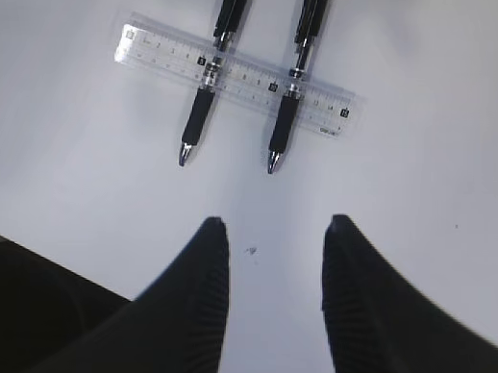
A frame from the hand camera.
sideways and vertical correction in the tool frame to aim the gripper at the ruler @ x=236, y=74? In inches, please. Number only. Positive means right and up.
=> [-0.8, -0.9]
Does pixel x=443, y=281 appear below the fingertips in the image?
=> yes
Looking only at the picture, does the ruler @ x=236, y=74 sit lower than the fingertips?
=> no
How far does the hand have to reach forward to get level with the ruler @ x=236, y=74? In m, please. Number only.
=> 0.201
